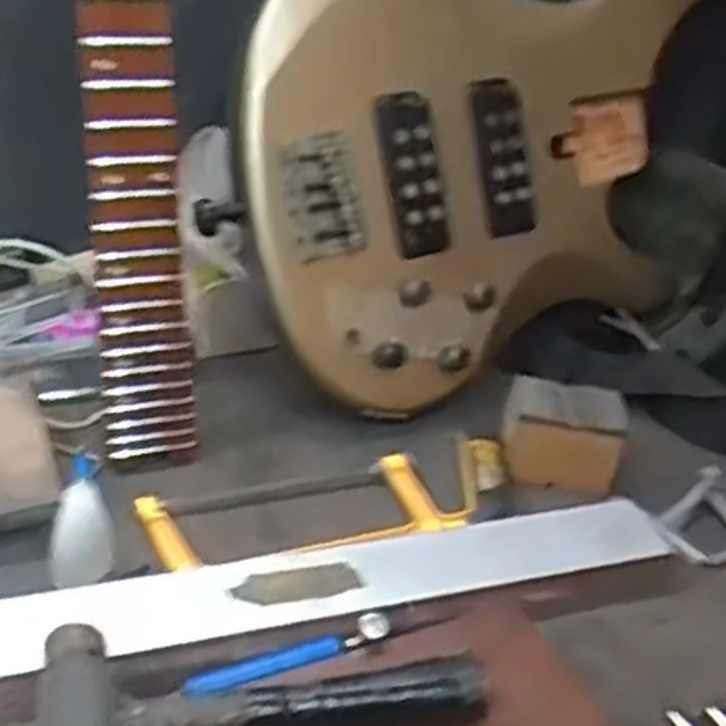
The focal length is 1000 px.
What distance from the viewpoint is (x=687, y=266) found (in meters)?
0.82

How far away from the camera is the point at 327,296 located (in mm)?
668

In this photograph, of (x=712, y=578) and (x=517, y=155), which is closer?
(x=712, y=578)

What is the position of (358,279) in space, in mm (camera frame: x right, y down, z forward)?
(-4, -56, 675)

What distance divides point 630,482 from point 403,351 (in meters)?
0.21

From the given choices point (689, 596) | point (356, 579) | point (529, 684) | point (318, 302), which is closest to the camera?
point (529, 684)

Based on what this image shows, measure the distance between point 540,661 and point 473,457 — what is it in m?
0.19

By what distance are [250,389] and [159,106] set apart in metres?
0.23

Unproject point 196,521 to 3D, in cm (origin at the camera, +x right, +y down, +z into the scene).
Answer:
(-10.1, 9.6, 59.9)

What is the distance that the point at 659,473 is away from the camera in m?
0.74

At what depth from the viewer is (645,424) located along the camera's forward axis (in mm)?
748

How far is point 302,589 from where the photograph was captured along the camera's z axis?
54.0cm

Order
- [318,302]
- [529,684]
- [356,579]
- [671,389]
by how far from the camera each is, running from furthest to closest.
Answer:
[671,389]
[318,302]
[356,579]
[529,684]

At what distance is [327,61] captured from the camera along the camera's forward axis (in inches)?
26.75

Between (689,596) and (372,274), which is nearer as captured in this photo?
(689,596)

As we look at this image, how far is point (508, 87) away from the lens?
0.73 metres

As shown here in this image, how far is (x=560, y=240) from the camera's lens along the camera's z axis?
0.77m

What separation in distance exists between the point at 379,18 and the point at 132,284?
0.25 metres

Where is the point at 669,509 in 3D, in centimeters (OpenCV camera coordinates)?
(21.2, 10.2, 69.7)

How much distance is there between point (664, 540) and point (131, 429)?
33.8cm

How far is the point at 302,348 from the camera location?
671 mm

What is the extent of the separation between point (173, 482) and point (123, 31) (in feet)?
0.88

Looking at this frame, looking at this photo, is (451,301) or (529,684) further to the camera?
(451,301)
